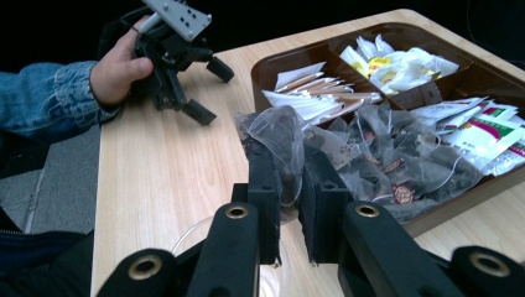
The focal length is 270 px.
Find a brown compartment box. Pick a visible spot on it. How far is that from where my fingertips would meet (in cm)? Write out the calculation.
Where the fingertips would meet: pixel (283, 164), depth ≈ 11.2 cm
Brown compartment box: pixel (478, 81), depth ≈ 32.0 cm
Ahead = object depth − fingertip depth = 32.0 − 11.2 = 20.8 cm
Right of the fingertips ≈ 25.1 cm
Down from the fingertips ≈ -8.7 cm
Total distance = √(ahead² + right² + down²) = √(20.8² + 25.1² + (-8.7)²) = 33.7 cm
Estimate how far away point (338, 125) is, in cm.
28.0
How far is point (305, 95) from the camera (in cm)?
32.5
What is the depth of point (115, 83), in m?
0.325
